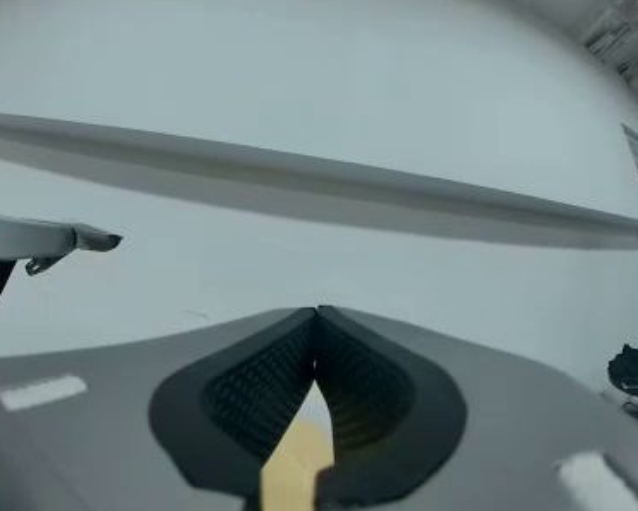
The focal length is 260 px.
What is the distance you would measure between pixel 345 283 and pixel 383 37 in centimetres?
97.1

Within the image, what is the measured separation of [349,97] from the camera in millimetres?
735

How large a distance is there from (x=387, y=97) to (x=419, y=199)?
0.390 m

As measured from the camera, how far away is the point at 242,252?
811 mm

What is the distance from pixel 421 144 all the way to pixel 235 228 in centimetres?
66.5

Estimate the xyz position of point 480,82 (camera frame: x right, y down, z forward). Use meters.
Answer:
(0.708, -0.694, 0.836)

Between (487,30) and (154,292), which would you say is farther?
(487,30)

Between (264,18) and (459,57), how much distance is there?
86.8 centimetres

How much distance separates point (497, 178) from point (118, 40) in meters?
1.556

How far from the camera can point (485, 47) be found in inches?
34.43

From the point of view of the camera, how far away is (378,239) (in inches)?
34.47

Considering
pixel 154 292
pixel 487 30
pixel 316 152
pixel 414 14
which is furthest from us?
pixel 487 30

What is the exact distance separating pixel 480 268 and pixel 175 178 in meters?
1.153

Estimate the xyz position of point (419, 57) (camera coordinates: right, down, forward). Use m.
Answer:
(0.420, -0.764, 0.799)

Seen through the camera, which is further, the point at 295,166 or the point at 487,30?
the point at 487,30

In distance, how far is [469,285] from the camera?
90.8 cm

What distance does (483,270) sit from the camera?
36.36 inches

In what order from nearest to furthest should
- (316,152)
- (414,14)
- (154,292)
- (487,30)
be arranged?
(316,152)
(154,292)
(414,14)
(487,30)

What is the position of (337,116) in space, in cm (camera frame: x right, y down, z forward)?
(5.8, -42.5, 72.3)

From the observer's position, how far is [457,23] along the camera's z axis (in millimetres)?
870

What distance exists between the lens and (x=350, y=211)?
872 mm

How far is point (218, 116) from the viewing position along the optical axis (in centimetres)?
67.0

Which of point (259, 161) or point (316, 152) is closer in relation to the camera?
point (316, 152)
